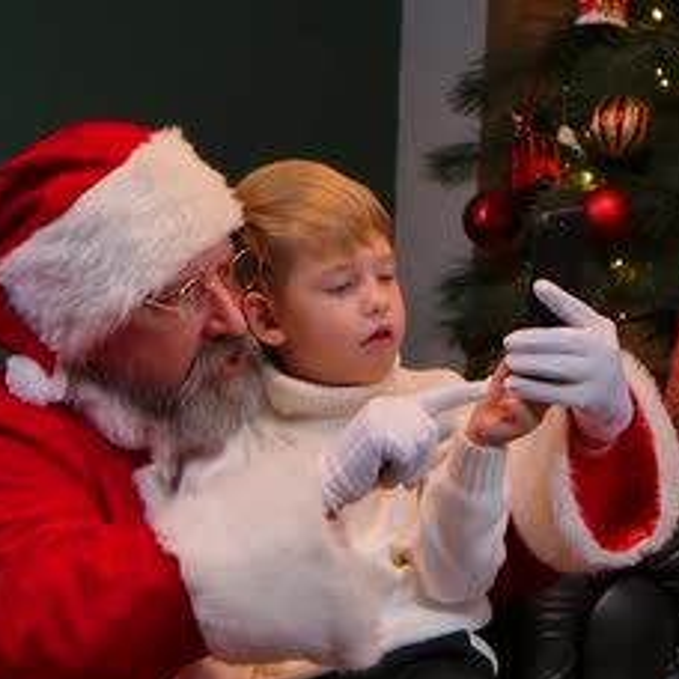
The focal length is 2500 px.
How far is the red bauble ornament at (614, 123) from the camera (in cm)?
366.2
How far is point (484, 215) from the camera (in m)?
3.873
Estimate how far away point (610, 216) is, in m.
3.639
